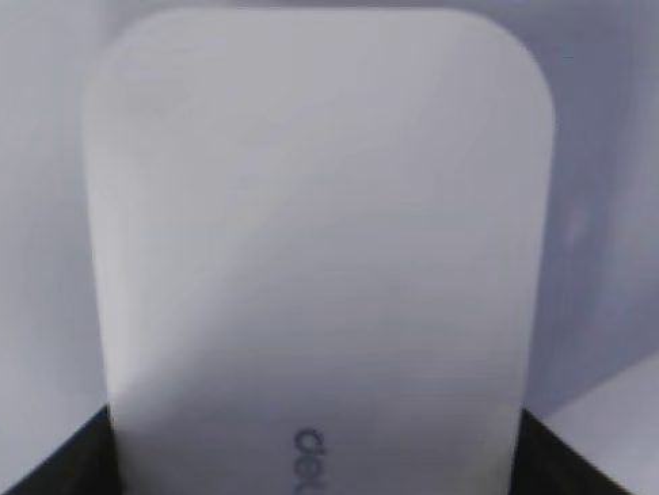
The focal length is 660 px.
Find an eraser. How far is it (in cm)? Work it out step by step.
Pixel: (313, 244)
Opposite edges: (102, 330), (530, 330)
Span in the image = 530 - 102 = 428 px
True span ≈ 6.3 cm
Distance = focal length · true span / span in the image = 660 · 6.3 / 428 = 9.7 cm
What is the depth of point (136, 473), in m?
0.102
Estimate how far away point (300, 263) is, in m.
0.096
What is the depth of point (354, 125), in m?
0.090
